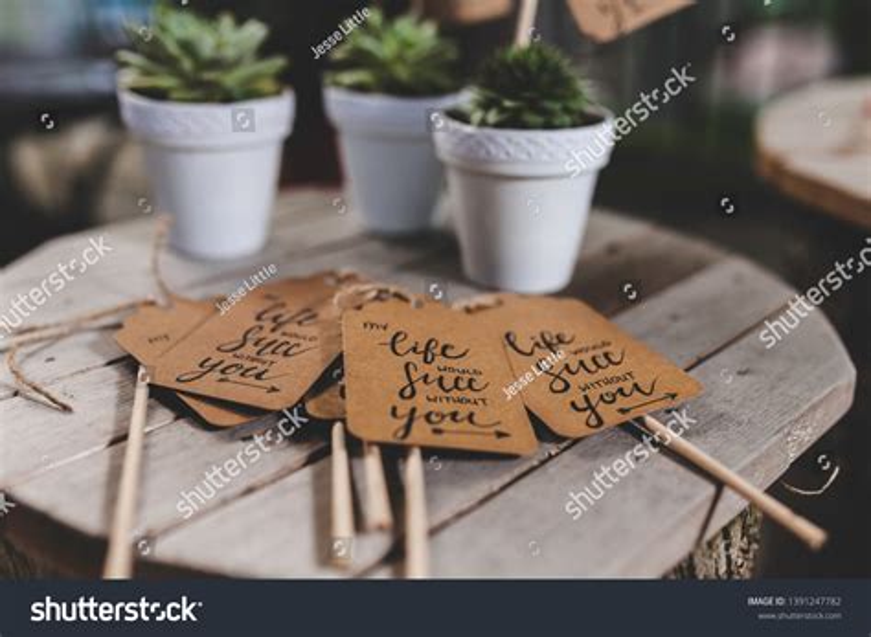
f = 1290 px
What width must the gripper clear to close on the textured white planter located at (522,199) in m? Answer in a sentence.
The estimated width of the textured white planter located at (522,199) is 0.065 m.
